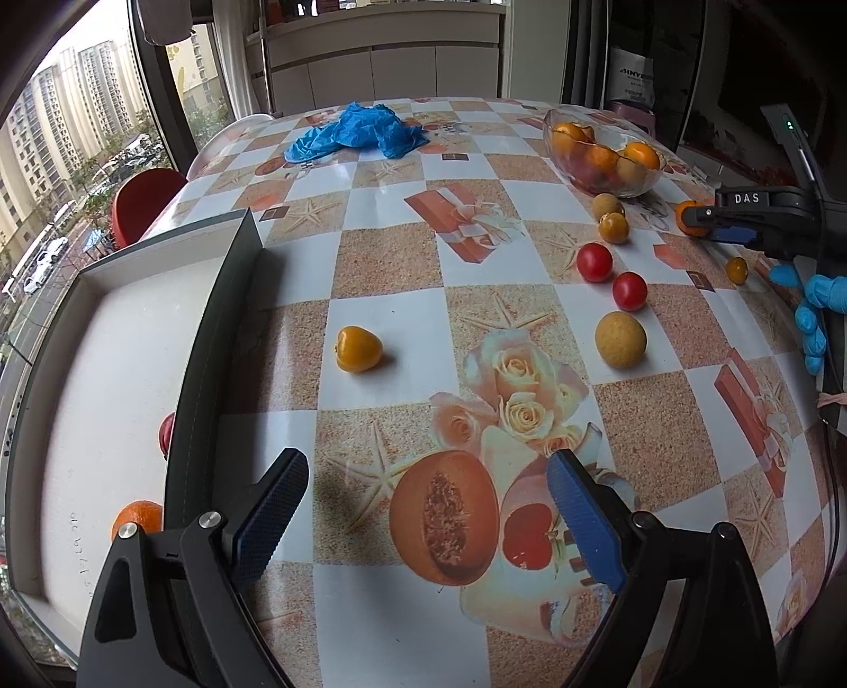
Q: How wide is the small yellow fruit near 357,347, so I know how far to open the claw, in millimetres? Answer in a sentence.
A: The physical width of the small yellow fruit near 357,347 comes out to 21 mm.
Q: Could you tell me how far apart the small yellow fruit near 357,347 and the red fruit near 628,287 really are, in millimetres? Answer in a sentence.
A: The actual distance between the small yellow fruit near 357,347 and the red fruit near 628,287 is close to 146 mm.
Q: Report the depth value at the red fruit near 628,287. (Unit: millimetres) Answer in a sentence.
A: The camera depth at the red fruit near 628,287 is 152 mm.
